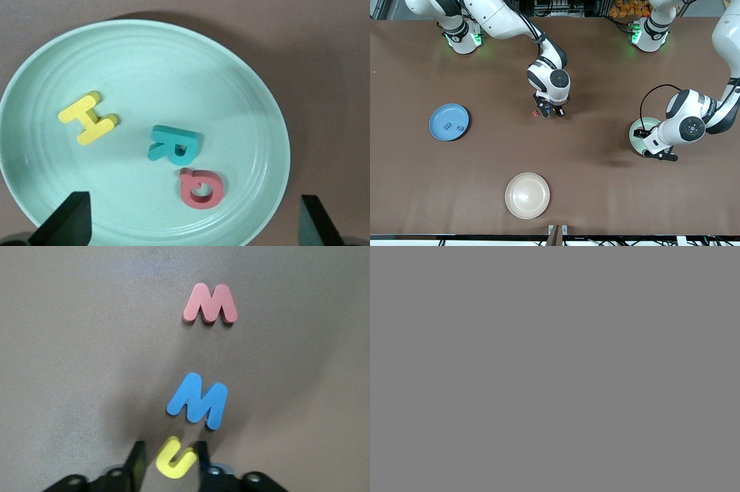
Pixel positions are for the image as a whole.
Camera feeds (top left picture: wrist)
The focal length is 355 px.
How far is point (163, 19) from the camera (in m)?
0.233
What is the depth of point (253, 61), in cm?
24.2
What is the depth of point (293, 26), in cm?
23.4
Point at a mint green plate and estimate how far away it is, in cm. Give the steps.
Pixel: (33, 93)
Opposite edges: (22, 63), (264, 227)
Apparent span = √((264 − 22)² + (227 − 63)²) = 292 px
True span ≈ 19.6 cm
Distance = focal length × true span ÷ apparent span = 355 × 19.6 ÷ 292 = 23.8 cm
